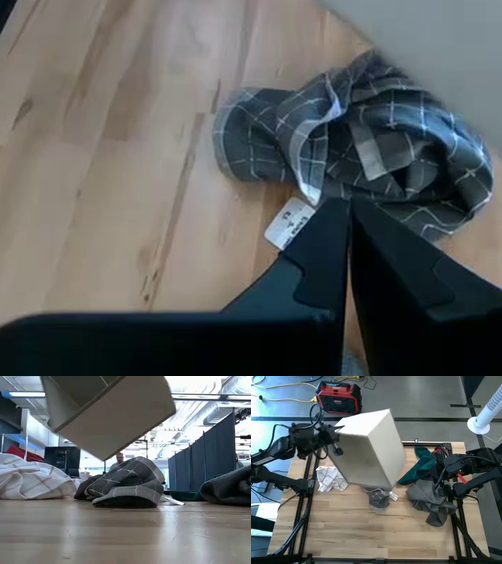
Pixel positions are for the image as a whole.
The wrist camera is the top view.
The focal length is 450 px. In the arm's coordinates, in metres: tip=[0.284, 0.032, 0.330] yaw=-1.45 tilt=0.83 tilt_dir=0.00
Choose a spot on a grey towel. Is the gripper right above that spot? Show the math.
Grey towel: at (365, 154)
Spot straight below the gripper: (266, 326)
Offset right in the image ≈ 0.085 m
Offset up in the image ≈ 0.153 m
Image right, in the arm's axes = (cos(yaw), sin(yaw)) = (cos(-1.45), sin(-1.45)) = (0.121, -0.993)
Image up, in the arm's axes = (-sin(yaw), cos(yaw)) = (0.993, 0.121)
Move = offset right × image right + offset up × image up = 0.085 × (0.121, -0.993) + 0.153 × (0.993, 0.121) = (0.162, -0.066) m
Goal = tip + move = (0.284, 0.032) + (0.162, -0.066) = (0.446, -0.034) m
Length of the move = √(0.162² + (-0.066)²) = 0.175 m
Lined up (within 0.02 m)? 0.175 ≥ 0.02, so no
